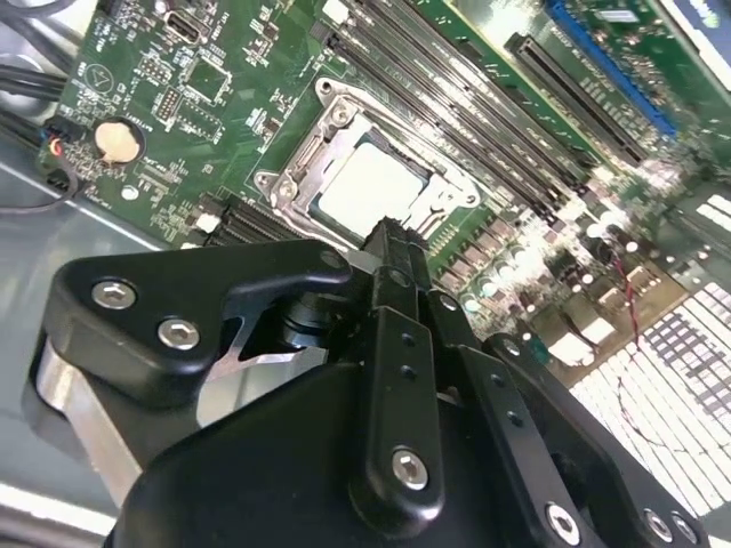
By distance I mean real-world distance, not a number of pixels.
Could you work out the distance between pixel x=181, y=50 and pixel x=34, y=268? -> 11.3 centimeters
Pixel x=34, y=268 is how far from the camera? -> 18.8 centimeters
Estimate how far from the lens pixel x=722, y=291 is. -> 22.5 centimeters
Can you tell how far pixel x=181, y=50 is from the camera? -> 19.9 centimeters
In this photo, does pixel x=263, y=464 lie less than 3.5 centimeters from the point the shot was taken from? -> No
